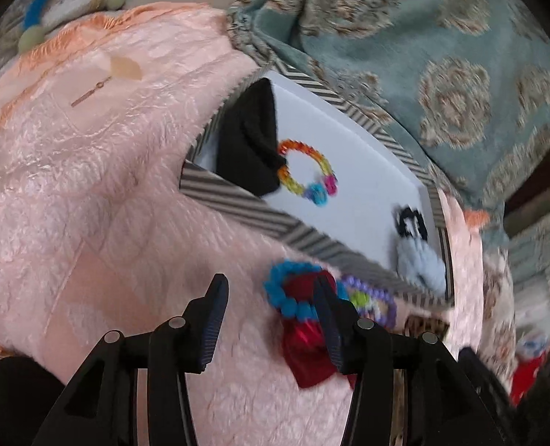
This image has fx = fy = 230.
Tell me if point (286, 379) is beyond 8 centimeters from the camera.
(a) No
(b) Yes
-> (b)
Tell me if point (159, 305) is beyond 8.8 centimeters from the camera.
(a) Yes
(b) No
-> (a)
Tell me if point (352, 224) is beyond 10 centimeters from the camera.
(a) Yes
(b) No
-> (a)
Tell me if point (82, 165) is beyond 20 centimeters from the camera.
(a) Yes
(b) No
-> (b)
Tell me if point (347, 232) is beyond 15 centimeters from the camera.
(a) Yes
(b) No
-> (a)
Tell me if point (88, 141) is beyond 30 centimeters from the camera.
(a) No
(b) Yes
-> (a)
